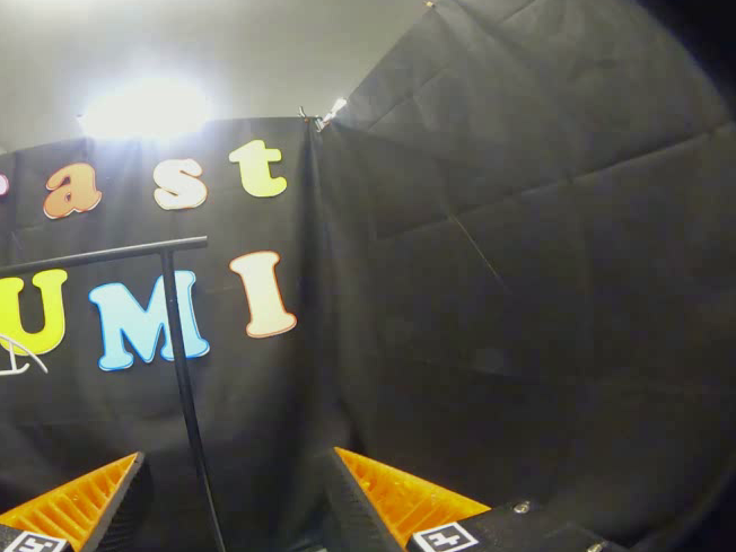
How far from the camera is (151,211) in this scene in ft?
3.339

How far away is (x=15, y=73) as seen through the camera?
1.143m

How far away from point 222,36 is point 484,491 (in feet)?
9.462

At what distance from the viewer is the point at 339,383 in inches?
44.12

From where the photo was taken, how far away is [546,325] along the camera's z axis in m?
0.629

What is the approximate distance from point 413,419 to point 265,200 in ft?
2.999

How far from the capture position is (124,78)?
1.825 metres

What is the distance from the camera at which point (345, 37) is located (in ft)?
7.313

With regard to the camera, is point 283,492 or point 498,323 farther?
point 283,492

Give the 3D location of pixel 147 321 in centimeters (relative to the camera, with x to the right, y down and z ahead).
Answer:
(-63.5, 15.0, 90.6)

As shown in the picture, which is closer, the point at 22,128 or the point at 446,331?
the point at 446,331

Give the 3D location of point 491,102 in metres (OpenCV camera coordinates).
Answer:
(0.307, -0.412, 0.677)

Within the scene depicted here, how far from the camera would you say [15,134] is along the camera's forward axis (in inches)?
66.25

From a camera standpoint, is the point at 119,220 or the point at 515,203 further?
the point at 119,220

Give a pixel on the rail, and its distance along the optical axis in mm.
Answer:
[75,259], 363 mm

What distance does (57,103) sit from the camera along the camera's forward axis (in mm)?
1677

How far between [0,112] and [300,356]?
9.633 ft

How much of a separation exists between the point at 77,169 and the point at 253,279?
0.811m
